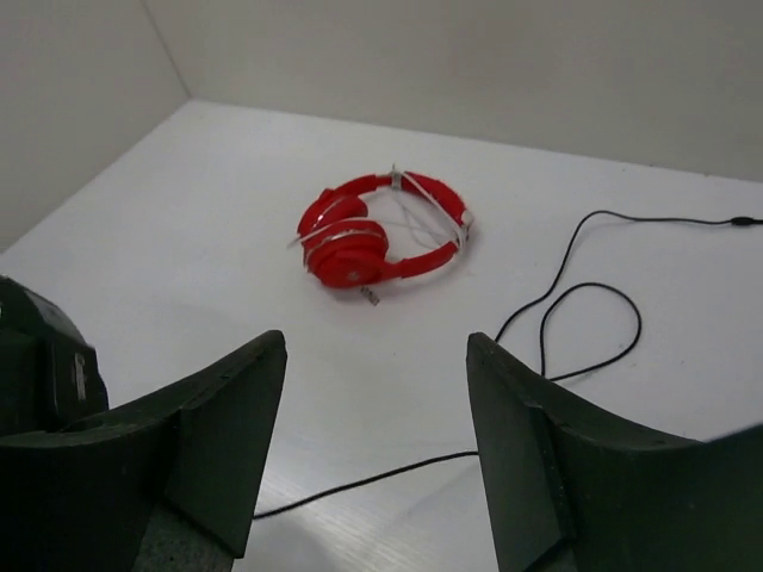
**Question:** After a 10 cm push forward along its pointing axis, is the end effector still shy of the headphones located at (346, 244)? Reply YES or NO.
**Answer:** YES

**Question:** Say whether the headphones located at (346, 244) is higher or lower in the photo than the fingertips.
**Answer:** higher

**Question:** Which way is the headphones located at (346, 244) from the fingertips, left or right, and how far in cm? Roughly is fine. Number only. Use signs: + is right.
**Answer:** -4

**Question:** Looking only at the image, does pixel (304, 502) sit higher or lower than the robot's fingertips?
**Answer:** lower

